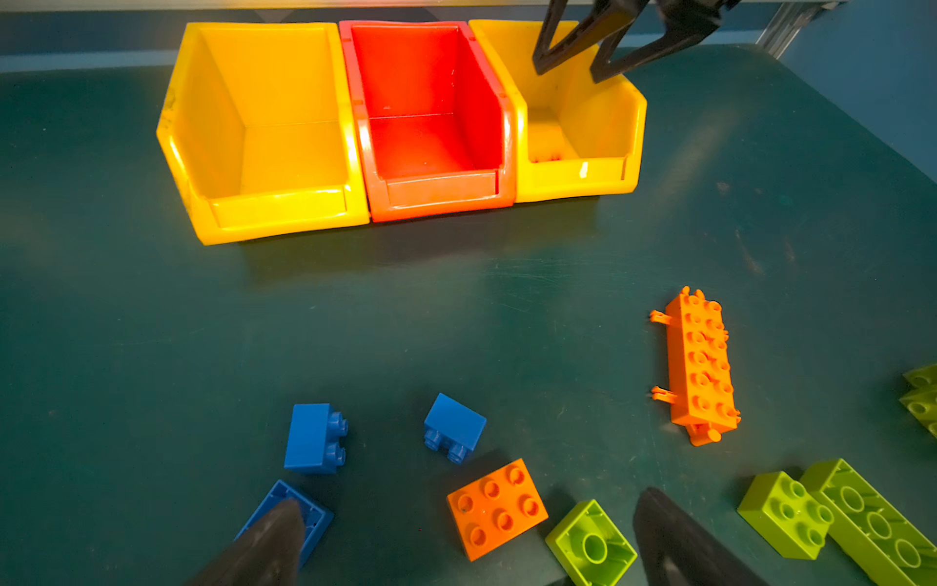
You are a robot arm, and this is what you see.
**Which way must the camera pan, left or right, for the yellow bin near column 255, row 133 to arrive at the middle of the frame?**
left

**Sliding the yellow bin near column 255, row 133 straight sideways out of the frame, which way is the longer trip, left or right?**
right

**Sorting by position in the frame with the lowest in the image listed first, which of the small blue brick near column 454, row 426 or the hollow-up blue brick near column 317, row 515 comes first?**
the hollow-up blue brick

**Taking image rows numbered from the bottom, is the row of the small blue brick near column 454, row 426 minus the row of the hollow-up blue brick near column 317, row 515 negative or positive?**
positive

